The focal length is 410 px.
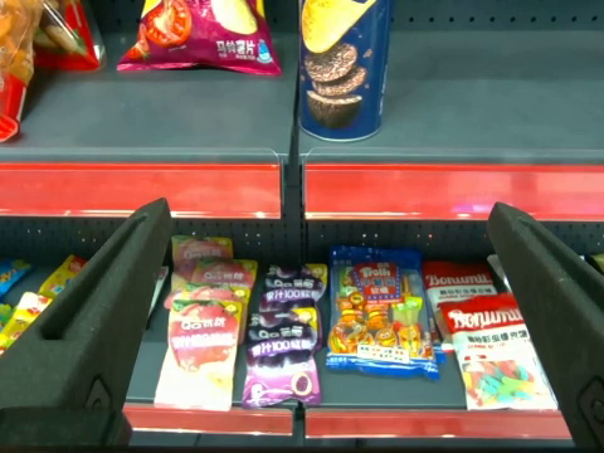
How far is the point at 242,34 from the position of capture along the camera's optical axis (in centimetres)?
40.4

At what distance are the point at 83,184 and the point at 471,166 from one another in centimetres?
28.7

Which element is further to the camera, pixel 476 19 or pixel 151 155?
pixel 476 19

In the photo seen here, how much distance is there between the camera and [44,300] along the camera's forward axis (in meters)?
0.68

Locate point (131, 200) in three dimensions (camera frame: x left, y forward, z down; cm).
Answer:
(12.8, 31.0, -1.9)

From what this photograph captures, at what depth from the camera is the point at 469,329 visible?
2.040 ft

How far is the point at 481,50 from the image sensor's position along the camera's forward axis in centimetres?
47.0

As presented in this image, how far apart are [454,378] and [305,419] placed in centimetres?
22.6

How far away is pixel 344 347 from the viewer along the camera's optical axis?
0.60 meters

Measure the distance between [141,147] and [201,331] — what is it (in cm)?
37.5

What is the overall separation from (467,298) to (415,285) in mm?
83

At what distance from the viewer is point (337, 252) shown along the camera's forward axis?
731 millimetres

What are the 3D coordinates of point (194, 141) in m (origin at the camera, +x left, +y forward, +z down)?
(0.083, 0.321, -0.066)

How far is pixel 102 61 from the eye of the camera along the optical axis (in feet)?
1.47

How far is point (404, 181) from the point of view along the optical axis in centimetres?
29.7

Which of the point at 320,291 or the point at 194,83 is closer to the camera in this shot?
the point at 194,83

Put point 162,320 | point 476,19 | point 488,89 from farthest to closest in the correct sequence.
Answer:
point 162,320, point 476,19, point 488,89
